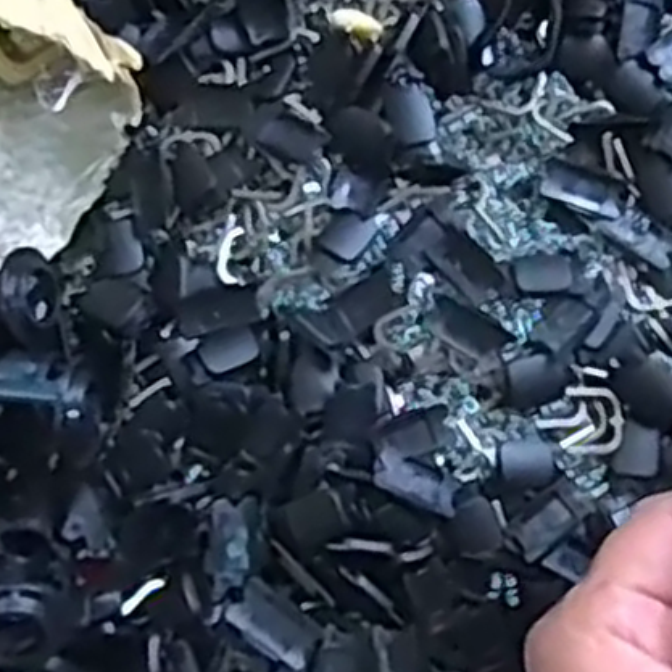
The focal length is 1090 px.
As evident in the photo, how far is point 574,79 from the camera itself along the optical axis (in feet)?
1.032

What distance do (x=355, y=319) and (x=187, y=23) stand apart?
102 mm

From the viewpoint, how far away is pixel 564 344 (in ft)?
0.990

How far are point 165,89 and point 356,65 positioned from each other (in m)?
0.058

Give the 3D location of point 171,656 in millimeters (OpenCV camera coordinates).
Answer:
(-41, 82, 295)

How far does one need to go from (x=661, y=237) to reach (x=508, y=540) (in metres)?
0.097

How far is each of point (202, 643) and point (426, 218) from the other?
130 millimetres

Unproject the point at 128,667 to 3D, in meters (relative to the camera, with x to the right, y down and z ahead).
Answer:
(-0.053, 0.086, 0.304)

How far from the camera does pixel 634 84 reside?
0.307 metres

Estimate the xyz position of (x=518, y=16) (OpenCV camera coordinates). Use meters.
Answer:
(0.055, -0.096, 0.317)

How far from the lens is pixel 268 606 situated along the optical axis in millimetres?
298

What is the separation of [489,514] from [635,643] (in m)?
0.081

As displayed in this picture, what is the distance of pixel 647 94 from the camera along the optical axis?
1.006 ft

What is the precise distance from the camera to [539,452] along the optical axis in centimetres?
30.4

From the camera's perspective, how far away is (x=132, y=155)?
0.326m

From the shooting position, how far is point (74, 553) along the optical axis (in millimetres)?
314

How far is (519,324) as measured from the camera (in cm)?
30.5

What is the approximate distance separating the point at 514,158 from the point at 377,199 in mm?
43
